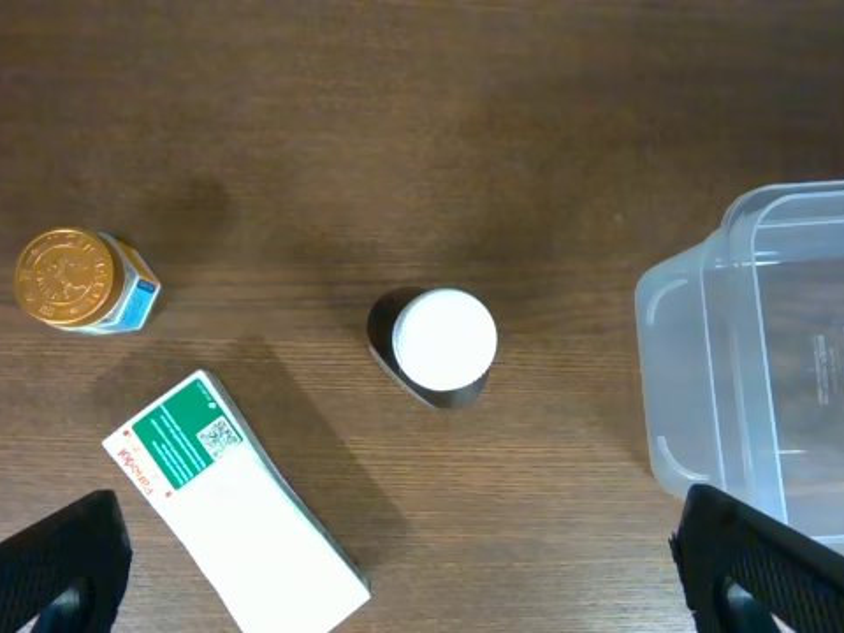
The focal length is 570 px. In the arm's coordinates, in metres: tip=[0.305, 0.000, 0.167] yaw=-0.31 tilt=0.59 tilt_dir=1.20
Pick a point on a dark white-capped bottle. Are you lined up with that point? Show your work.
Dark white-capped bottle: pixel (442, 343)
Going straight down, the gripper lands at: (389, 438)
Offset right in the picture: about 0.013 m
Offset up in the picture: about 0.036 m
Picture right, in the arm's axes = (cos(yaw), sin(yaw)) = (cos(-0.31), sin(-0.31)) = (0.952, -0.305)
Picture up, in the arm's axes = (-sin(yaw), cos(yaw)) = (0.305, 0.952)
Move = offset right * picture right + offset up * picture up = 0.013 * (0.952, -0.305) + 0.036 * (0.305, 0.952) = (0.023, 0.030) m
New position = tip + move = (0.305, 0.000) + (0.023, 0.030) = (0.328, 0.030) m
Distance to move = sqrt(0.023^2 + 0.030^2) = 0.038 m
Lined up (within 0.02 m)? 0.038 >= 0.02, so no
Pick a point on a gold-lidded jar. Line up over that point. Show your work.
Gold-lidded jar: pixel (74, 278)
Going straight down, the gripper lands at: (389, 438)
Offset right in the picture: about -0.125 m
Offset up in the picture: about 0.063 m
Picture right, in the arm's axes = (cos(yaw), sin(yaw)) = (cos(-0.31), sin(-0.31)) = (0.952, -0.305)
Picture up, in the arm's axes = (-sin(yaw), cos(yaw)) = (0.305, 0.952)
Move = offset right * picture right + offset up * picture up = -0.125 * (0.952, -0.305) + 0.063 * (0.305, 0.952) = (-0.100, 0.098) m
New position = tip + move = (0.305, 0.000) + (-0.100, 0.098) = (0.205, 0.098) m
Distance to move = sqrt((-0.100)^2 + 0.098^2) = 0.140 m
Already lined up (within 0.02 m)? 0.140 >= 0.02, so no
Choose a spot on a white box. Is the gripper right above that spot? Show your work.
White box: pixel (240, 512)
Going straight down, the gripper lands at: (389, 438)
Offset right in the picture: about -0.062 m
Offset up in the picture: about -0.029 m
Picture right, in the arm's axes = (cos(yaw), sin(yaw)) = (cos(-0.31), sin(-0.31)) = (0.952, -0.305)
Picture up, in the arm's axes = (-sin(yaw), cos(yaw)) = (0.305, 0.952)
Move = offset right * picture right + offset up * picture up = -0.062 * (0.952, -0.305) + (-0.029) * (0.305, 0.952) = (-0.068, -0.009) m
New position = tip + move = (0.305, 0.000) + (-0.068, -0.009) = (0.237, -0.009) m
Distance to move = sqrt((-0.068)^2 + (-0.009)^2) = 0.069 m
Lined up (within 0.02 m)? 0.069 >= 0.02, so no
